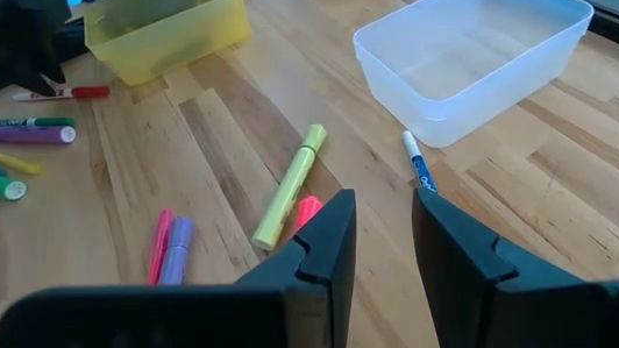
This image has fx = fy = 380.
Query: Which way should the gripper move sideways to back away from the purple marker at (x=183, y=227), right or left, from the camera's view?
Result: Right.
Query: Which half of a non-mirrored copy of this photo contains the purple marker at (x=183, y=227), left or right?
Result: Left.
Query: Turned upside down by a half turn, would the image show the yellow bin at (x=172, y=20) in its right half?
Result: Yes.
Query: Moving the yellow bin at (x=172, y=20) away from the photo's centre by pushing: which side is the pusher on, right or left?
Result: Right.
